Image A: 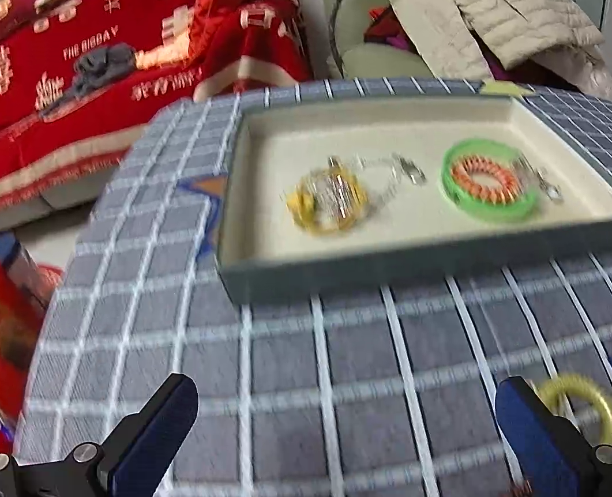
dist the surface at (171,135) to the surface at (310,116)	0.170 m
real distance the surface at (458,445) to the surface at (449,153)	0.209 m
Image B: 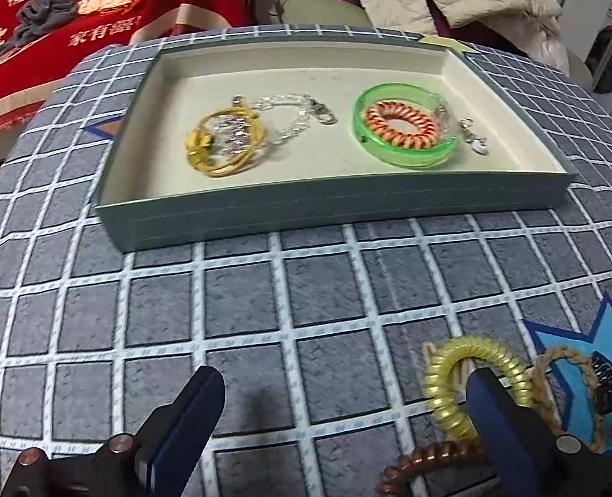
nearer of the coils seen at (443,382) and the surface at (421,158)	the coils seen at (443,382)
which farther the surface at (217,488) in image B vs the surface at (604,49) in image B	the surface at (604,49) in image B
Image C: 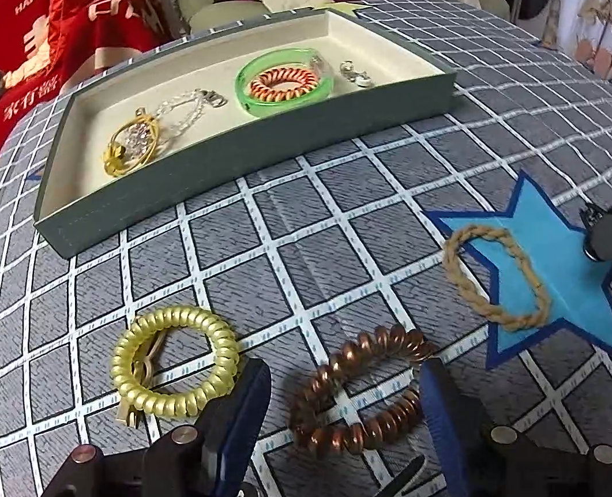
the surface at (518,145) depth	0.213 m
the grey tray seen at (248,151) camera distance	0.199 m
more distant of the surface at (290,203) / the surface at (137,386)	the surface at (290,203)
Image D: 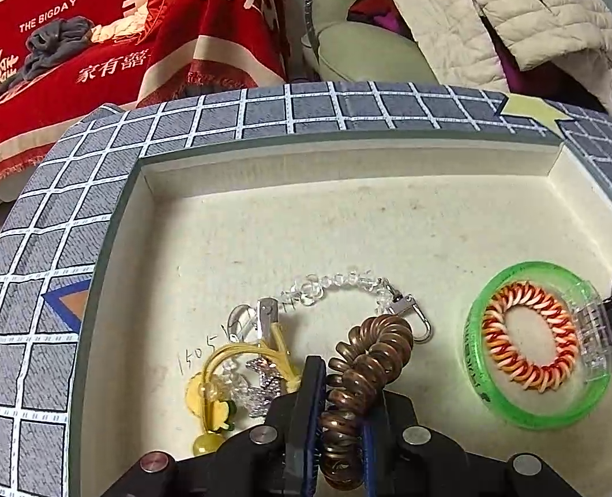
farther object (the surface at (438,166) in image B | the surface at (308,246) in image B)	the surface at (438,166) in image B
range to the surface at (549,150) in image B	0.211 m
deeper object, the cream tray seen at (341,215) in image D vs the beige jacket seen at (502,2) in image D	the beige jacket
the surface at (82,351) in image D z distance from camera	0.113 m
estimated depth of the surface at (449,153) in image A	0.253 m
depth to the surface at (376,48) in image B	0.307 m
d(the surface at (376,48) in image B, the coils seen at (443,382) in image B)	0.310 m
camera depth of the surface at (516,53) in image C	0.331 m
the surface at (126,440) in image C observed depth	0.123 m
